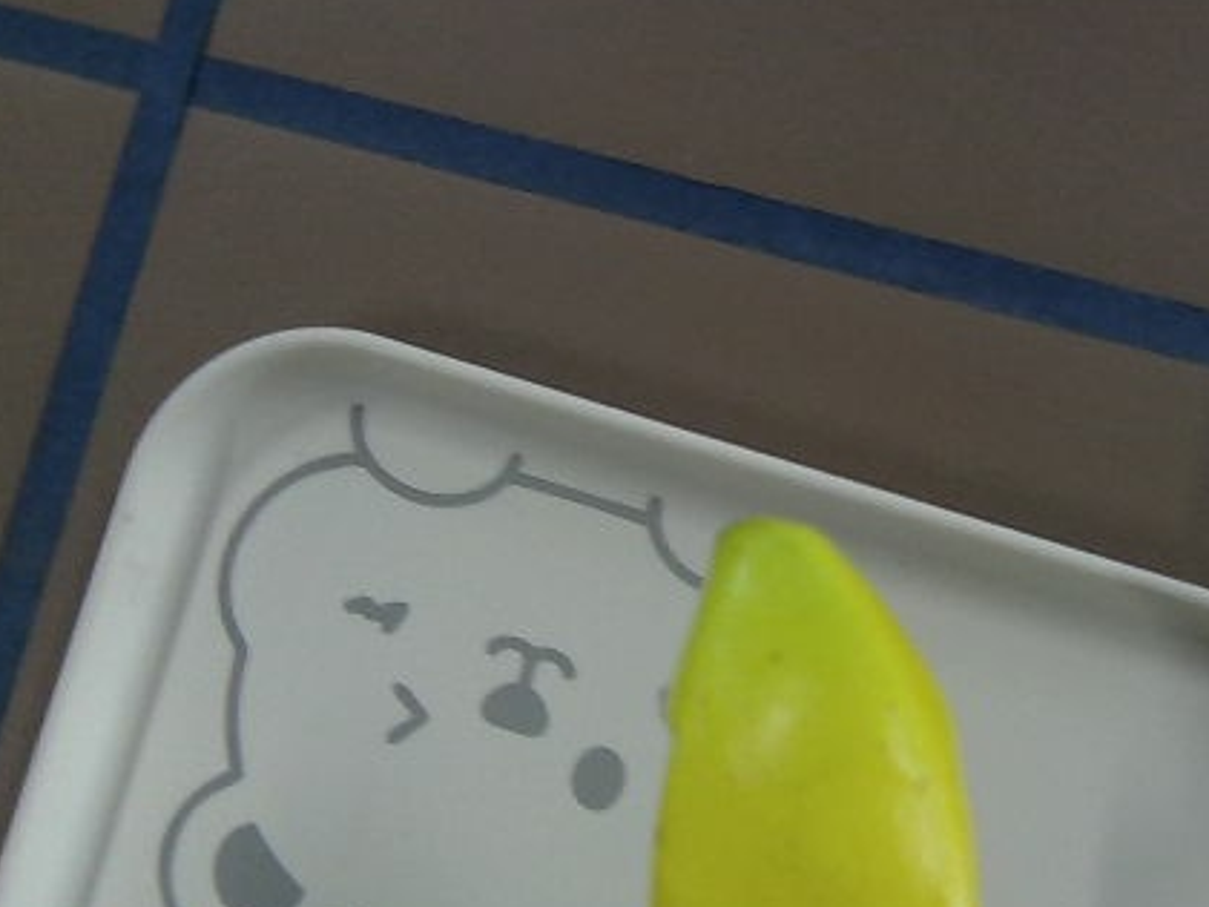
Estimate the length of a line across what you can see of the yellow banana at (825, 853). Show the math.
Physical span ≈ 3.4 cm
Edge pixels: (656, 874), (975, 835)
Span in pixels = sqrt((975 - 656)^2 + (874 - 835)^2) = 321 px
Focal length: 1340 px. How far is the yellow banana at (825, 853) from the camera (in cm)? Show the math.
Depth = focal length * physical span / span in pixels = 1340 * 3.4 / 321 = 14.2 cm
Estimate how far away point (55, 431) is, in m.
0.241
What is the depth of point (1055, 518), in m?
0.228
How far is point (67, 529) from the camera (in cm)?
23.9
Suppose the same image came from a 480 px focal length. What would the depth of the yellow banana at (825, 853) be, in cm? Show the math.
Depth = focal length * physical span / span in pixels = 480 * 3.4 / 321 = 5.1 cm
